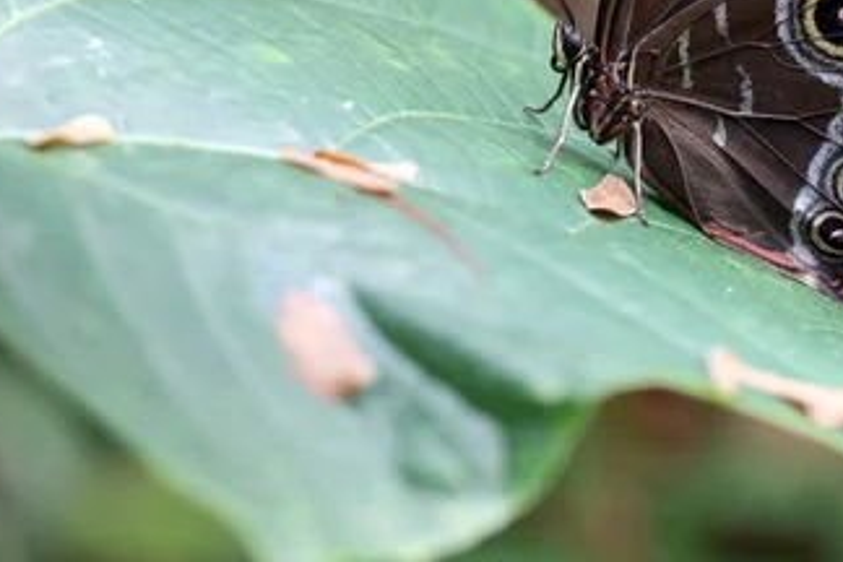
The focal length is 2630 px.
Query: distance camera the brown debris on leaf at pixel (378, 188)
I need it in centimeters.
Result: The camera is 29.6 cm from the brown debris on leaf at pixel (378, 188).
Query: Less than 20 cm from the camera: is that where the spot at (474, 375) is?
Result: no
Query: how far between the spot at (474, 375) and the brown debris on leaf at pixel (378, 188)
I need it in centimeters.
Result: 3.1 cm
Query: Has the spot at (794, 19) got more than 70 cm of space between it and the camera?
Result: no
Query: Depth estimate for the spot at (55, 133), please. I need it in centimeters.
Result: It's about 29.0 cm away.
